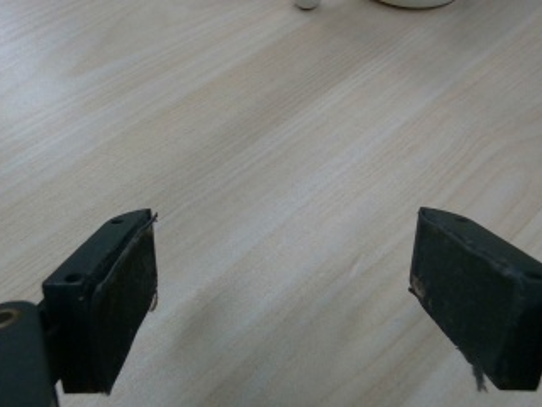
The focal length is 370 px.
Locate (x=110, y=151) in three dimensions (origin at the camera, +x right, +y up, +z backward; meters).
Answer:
(-0.070, 0.023, -0.157)

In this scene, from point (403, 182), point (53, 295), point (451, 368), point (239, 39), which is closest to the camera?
point (53, 295)

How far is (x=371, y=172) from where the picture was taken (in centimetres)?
15.2

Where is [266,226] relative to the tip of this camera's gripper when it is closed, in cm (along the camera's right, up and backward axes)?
(-0.7, -0.2, -2.7)

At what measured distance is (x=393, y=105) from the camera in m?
0.170

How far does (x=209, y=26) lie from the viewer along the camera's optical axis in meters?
0.199

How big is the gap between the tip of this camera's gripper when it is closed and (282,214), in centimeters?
2.9

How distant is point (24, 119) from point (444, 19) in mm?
221

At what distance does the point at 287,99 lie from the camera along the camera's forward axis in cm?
17.2

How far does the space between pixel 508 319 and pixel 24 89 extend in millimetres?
212

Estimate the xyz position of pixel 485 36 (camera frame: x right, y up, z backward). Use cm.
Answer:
(11.1, 8.7, -19.4)

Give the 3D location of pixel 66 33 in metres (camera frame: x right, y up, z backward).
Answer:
(-0.114, 0.095, -0.198)

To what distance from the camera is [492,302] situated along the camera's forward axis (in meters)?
0.073

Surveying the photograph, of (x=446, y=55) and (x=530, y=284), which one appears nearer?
(x=530, y=284)

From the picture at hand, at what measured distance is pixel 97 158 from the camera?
0.508 ft

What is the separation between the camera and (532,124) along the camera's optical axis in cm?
16.4

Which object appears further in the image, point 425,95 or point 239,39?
point 239,39

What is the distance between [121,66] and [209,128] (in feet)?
0.210

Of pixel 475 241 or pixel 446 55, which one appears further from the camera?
pixel 446 55

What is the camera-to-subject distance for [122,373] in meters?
0.113

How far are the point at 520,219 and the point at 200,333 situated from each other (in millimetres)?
124

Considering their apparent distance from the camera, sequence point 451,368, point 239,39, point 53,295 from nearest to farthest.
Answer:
point 53,295, point 451,368, point 239,39

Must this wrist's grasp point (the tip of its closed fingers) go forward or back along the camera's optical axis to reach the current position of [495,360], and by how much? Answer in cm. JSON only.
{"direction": "back", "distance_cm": 4.1}

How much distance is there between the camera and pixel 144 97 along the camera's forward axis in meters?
0.173

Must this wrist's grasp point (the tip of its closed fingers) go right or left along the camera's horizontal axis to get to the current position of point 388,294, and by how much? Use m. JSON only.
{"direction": "right", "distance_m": 0.035}

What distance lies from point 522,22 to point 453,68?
0.186 feet

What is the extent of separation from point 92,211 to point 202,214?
4.4 cm
